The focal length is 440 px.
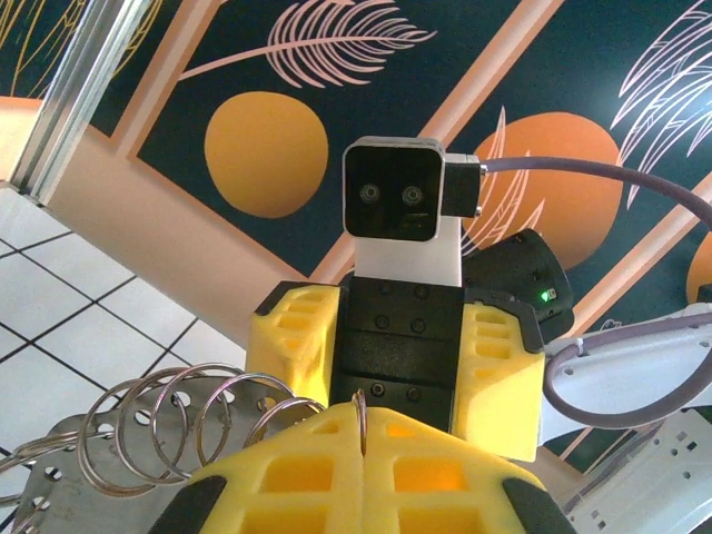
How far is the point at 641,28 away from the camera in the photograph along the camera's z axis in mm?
546

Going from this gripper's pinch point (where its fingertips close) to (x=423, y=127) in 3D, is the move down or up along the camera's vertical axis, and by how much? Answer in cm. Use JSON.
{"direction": "up", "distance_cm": 22.8}

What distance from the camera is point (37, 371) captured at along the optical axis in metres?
0.397

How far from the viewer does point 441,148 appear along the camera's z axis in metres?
0.182

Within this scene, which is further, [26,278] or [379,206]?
[26,278]

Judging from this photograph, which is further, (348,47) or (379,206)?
(348,47)

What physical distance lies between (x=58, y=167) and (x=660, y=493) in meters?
0.808

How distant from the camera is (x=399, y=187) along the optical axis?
0.185 m

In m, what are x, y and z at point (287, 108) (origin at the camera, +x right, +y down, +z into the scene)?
(-0.091, -0.221, 0.603)

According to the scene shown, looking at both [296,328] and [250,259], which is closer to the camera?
[296,328]

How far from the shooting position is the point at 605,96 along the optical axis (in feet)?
1.881

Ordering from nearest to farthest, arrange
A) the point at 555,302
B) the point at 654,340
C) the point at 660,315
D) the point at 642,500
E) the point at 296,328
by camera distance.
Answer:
the point at 296,328 < the point at 555,302 < the point at 654,340 < the point at 642,500 < the point at 660,315

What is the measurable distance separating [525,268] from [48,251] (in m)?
0.539

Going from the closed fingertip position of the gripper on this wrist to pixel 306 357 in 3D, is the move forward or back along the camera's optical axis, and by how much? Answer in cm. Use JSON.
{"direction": "forward", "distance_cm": 3.9}

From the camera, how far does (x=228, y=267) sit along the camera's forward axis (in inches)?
26.72

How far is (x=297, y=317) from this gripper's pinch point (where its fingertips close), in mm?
66

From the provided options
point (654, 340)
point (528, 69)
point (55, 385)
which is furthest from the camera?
point (528, 69)

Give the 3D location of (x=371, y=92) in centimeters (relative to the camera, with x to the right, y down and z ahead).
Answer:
(2.3, -23.7, 59.0)

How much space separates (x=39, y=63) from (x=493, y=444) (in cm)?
66.0

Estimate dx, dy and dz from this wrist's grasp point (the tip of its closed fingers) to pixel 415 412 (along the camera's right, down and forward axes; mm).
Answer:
(25, 27, 95)

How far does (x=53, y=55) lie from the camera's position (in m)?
0.544

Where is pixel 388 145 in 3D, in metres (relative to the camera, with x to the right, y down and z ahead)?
(0.014, -0.051, 0.181)

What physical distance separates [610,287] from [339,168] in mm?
442

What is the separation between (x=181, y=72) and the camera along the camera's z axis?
0.596 metres

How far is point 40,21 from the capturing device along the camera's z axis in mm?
495

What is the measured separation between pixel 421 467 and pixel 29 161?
739mm

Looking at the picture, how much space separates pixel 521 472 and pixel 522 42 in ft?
2.029
